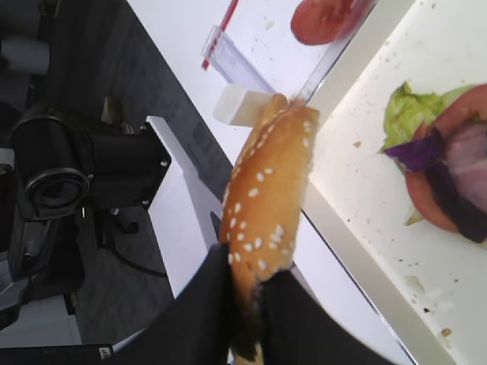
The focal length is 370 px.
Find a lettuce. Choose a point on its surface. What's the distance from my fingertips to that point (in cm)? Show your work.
Where the fingertips would meet: at (245, 273), depth ≈ 11.9 cm
Lettuce: at (407, 114), depth ≈ 23.2 cm
Ahead = object depth - fingertip depth = 23.2 - 11.9 = 11.3 cm
Right of the fingertips ≈ 10.0 cm
Down from the fingertips ≈ -6.8 cm
Total distance = √(ahead² + right² + down²) = √(11.3² + 10.0² + (-6.8)²) = 16.6 cm
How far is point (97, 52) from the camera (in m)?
2.55
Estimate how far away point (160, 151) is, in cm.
46.9
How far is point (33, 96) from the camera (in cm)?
354.2
